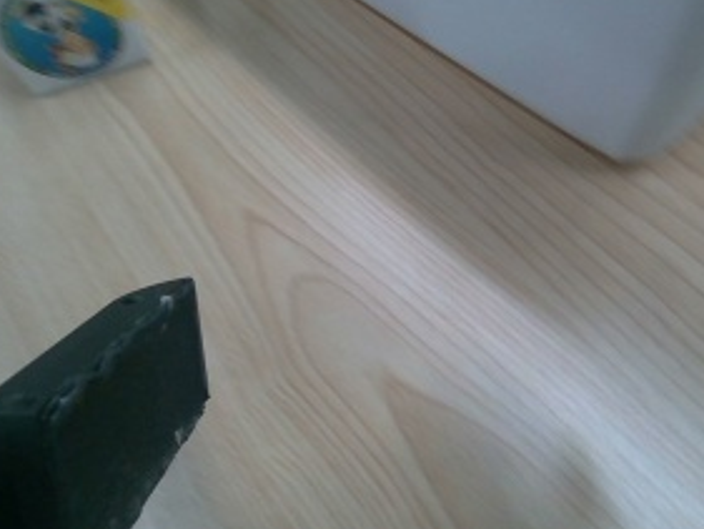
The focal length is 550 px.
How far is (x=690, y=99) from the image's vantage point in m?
0.139

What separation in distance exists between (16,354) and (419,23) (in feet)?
0.569

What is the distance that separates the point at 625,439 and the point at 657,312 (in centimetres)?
3.9

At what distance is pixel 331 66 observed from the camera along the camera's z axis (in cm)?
21.2

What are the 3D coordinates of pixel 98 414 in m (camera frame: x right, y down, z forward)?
(-0.029, 0.018, 0.067)

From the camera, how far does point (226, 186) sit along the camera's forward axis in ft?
0.627

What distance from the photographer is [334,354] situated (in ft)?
0.514

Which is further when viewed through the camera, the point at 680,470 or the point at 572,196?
the point at 572,196

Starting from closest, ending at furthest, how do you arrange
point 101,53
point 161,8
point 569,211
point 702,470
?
point 702,470 → point 569,211 → point 101,53 → point 161,8

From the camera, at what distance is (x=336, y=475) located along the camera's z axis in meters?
0.141

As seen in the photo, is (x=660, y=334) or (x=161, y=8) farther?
(x=161, y=8)

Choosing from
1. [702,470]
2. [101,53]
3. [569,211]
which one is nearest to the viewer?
[702,470]

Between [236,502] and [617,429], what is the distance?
10.0 cm

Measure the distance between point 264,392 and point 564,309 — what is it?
88 mm

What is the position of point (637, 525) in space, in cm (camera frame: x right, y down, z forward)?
(6.9, 6.3, 12.4)

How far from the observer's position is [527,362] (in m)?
0.147

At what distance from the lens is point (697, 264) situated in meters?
0.152

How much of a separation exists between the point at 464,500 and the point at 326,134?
12.8cm

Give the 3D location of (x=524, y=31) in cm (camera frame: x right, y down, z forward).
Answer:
(5.3, -7.1, 16.1)

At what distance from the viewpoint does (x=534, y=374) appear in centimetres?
14.5

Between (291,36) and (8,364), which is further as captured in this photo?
(291,36)

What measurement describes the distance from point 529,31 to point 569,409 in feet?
0.364

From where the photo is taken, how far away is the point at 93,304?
0.177 m
